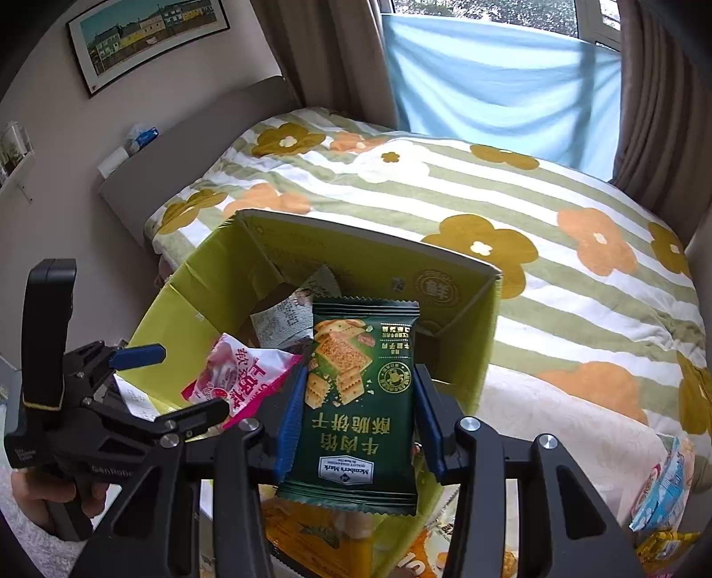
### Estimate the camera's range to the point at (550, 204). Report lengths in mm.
626

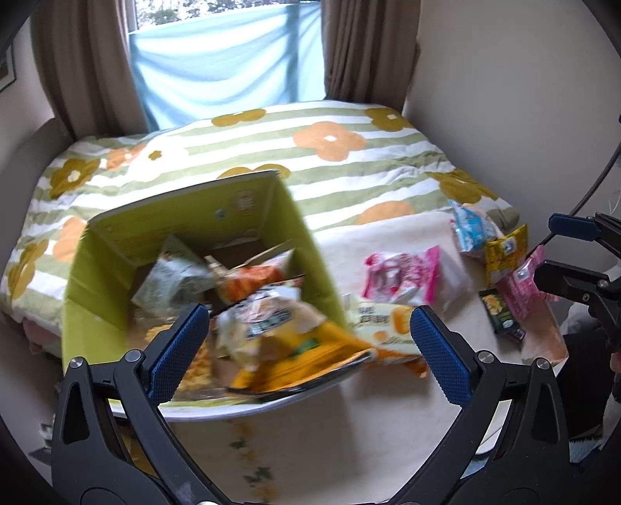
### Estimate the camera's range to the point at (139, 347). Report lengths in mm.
250

